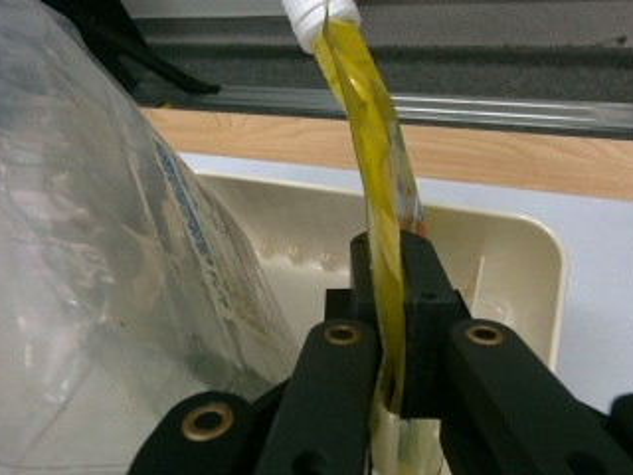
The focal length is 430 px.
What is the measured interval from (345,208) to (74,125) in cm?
14.8

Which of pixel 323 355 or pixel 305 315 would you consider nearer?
pixel 323 355

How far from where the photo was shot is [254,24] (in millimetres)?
1482

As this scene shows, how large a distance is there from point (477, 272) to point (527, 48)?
47.41 inches

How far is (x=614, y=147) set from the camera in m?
0.327

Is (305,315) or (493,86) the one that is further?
(493,86)

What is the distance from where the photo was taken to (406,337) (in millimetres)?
78

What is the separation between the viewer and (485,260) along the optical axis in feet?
0.770

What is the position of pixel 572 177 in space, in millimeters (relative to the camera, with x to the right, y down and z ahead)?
(203, -48, 324)

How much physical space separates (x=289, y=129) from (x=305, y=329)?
217 millimetres

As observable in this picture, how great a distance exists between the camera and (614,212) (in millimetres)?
282

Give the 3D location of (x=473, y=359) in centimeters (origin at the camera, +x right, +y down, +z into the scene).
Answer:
(2.4, 1.8, 6.3)

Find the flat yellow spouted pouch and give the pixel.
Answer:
(380,189)

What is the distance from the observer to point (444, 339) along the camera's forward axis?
0.248 feet

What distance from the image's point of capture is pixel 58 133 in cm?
12.3

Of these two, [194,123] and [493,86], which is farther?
[493,86]

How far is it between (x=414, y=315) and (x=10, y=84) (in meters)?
0.125

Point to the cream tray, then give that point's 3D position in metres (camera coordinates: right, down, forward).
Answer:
(527, 268), at (0.111, 0.016, 0.217)

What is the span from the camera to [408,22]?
135.6 cm
